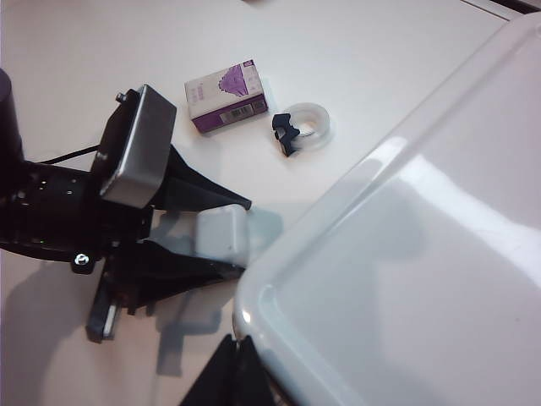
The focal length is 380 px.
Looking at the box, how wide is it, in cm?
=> ~7.2 cm
